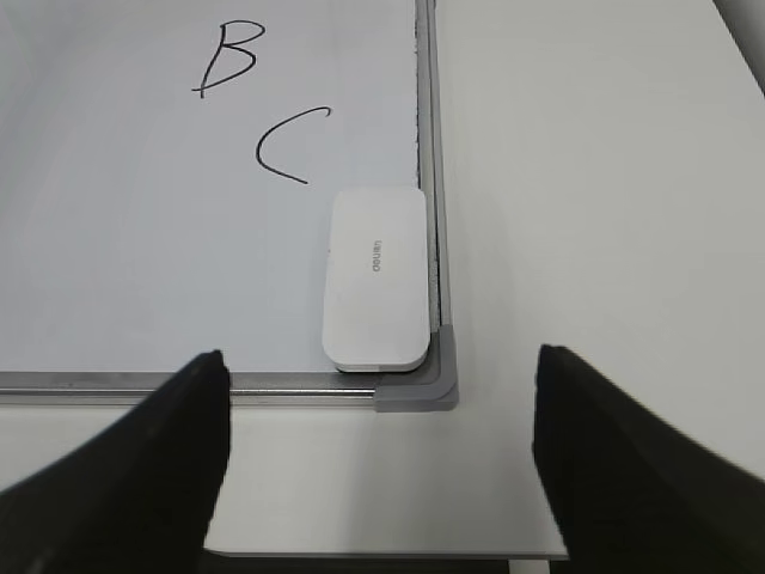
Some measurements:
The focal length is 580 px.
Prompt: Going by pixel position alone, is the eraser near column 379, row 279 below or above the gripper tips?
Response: Above.

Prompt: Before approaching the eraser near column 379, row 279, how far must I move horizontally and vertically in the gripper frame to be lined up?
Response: 0.004 meters right, 0.079 meters down.

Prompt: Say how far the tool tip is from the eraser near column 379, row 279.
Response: Approximately 0.229 meters.

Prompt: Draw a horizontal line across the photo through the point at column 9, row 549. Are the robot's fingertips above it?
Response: Yes.

